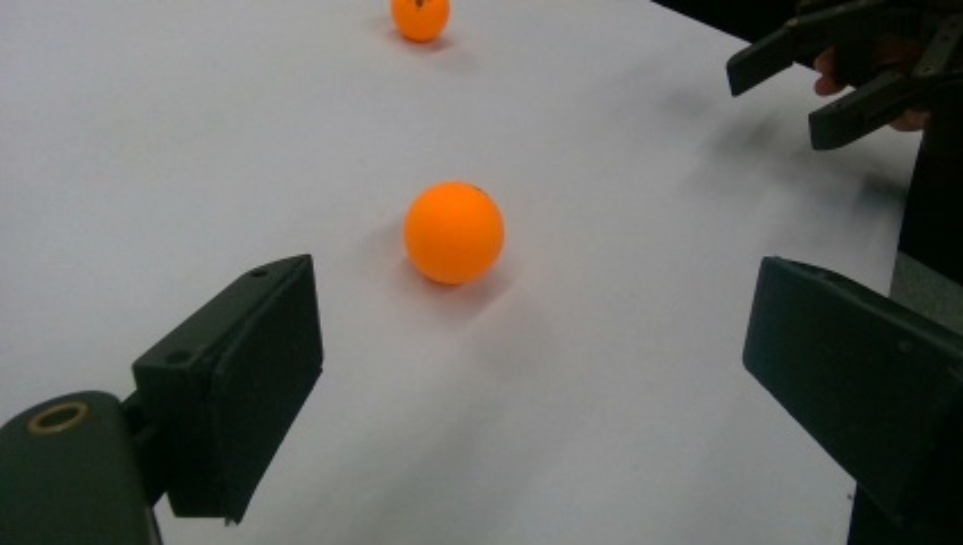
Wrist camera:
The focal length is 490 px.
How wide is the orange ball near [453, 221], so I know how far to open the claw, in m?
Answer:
Close to 0.038 m.
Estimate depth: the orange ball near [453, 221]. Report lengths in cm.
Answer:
18.5 cm.
